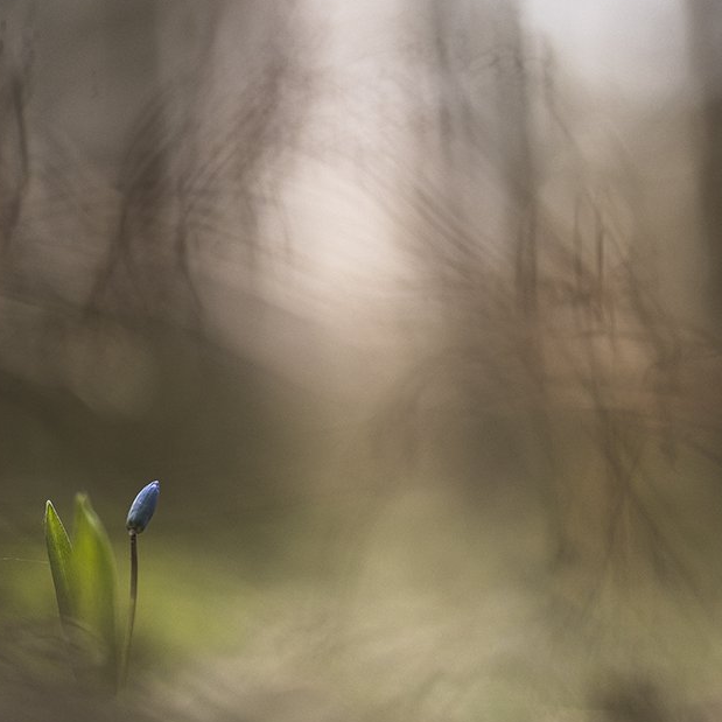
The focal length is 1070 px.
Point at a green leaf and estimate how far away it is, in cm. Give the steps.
Location: (93, 582)
Edges: (81, 492), (111, 679)
Size in the image = √((111 - 81)² + (679 - 492)²) = 189 px
Physical size ≈ 7.0 cm
Distance from the camera = focal length · physical size / size in the image = 1070 · 7.0 / 189 = 39.6 cm
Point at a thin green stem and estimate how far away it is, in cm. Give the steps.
Location: (131, 601)
Edges: (124, 684), (135, 532)
Size in the image = √((135 - 124)² + (684 - 532)²) = 152 px
Physical size ≈ 5.7 cm
Distance from the camera = focal length · physical size / size in the image = 1070 · 5.7 / 152 = 40.1 cm
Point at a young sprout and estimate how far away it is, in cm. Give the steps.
Location: (135, 527)
Edges: (124, 677), (151, 483)
Size in the image = √((151 - 124)² + (677 - 483)²) = 196 px
Physical size ≈ 7.4 cm
Distance from the camera = focal length · physical size / size in the image = 1070 · 7.4 / 196 = 40.4 cm
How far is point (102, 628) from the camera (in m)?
0.395
